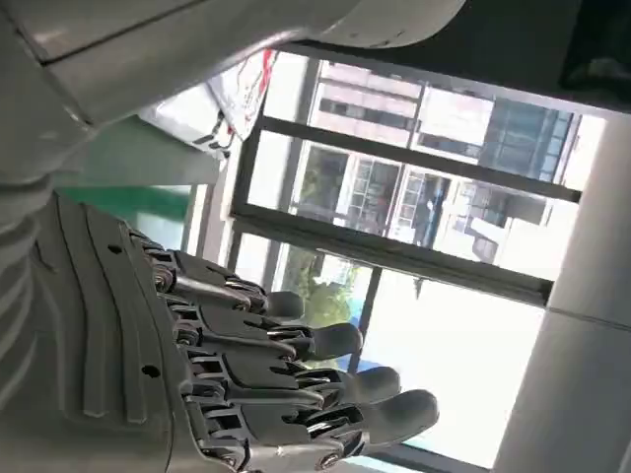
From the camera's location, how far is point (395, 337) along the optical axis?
2686 millimetres

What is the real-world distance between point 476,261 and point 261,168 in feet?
4.871

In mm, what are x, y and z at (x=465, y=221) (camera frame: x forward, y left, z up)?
(2578, -927, 94)

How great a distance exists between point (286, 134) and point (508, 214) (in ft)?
4.832

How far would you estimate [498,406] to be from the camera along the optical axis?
258.8cm

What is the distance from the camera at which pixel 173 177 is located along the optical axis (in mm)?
659

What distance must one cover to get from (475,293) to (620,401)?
0.961m

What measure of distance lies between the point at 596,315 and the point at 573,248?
1.288 ft

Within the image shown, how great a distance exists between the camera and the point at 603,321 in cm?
224.6

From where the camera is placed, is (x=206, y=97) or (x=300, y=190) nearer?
(x=206, y=97)

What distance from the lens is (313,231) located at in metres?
2.743

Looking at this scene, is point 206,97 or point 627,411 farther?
point 627,411

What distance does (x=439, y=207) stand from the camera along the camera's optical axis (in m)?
2.609

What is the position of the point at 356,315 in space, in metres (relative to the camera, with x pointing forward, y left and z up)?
(2.729, -0.266, -0.510)

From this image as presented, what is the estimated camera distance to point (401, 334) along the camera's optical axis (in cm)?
268.0

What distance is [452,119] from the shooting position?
258.5 cm

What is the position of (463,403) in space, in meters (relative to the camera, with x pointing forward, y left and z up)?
(2.628, -0.938, -1.056)

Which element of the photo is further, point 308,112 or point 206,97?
point 308,112

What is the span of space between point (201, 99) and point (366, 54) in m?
0.288

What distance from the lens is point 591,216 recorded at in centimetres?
224.0

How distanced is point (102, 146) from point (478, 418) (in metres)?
2.778
